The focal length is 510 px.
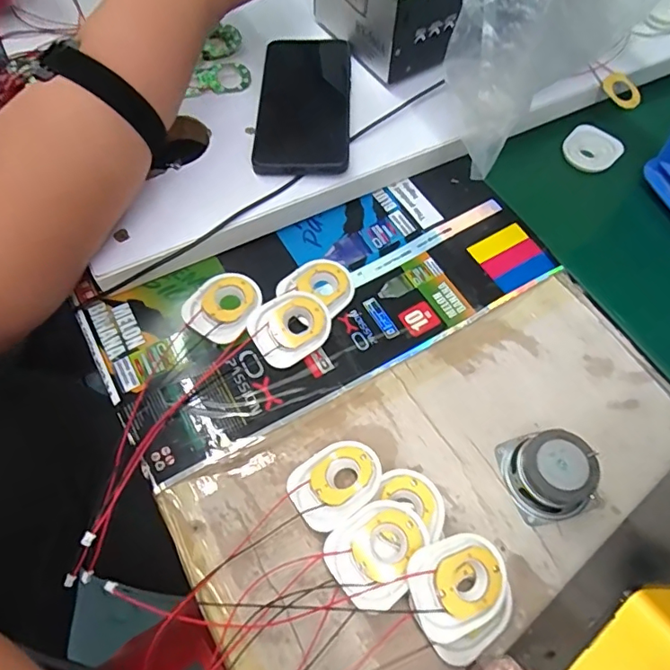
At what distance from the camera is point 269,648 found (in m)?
0.282

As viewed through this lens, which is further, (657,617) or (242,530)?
(242,530)

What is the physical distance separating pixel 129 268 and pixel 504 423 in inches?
11.45

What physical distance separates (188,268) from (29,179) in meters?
0.119

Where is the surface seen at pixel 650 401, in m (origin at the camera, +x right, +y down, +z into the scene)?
(0.221, 0.046, 0.355)

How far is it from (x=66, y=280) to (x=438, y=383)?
0.277 metres

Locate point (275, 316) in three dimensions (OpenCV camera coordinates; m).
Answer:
(-0.044, -0.014, 0.372)

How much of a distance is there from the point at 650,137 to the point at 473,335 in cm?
28.5

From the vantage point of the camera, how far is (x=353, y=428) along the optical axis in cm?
34.9

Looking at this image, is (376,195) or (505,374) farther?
(376,195)

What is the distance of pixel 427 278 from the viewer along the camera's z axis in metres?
0.407

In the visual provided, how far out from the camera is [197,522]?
0.313 metres

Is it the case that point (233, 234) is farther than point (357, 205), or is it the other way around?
point (357, 205)

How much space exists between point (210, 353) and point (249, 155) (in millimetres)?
172

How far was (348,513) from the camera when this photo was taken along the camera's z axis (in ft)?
0.992

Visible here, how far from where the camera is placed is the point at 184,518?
0.314 m

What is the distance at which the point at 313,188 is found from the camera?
412 mm

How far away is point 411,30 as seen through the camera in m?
0.424

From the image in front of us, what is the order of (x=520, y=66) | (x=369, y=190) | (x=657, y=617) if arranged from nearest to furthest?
1. (x=657, y=617)
2. (x=520, y=66)
3. (x=369, y=190)

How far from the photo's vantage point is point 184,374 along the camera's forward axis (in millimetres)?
360

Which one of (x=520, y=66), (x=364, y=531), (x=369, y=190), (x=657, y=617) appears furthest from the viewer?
(x=369, y=190)

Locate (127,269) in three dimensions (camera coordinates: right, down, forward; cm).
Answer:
(-15.2, -4.8, 37.2)

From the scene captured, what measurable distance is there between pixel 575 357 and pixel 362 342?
15.6 centimetres
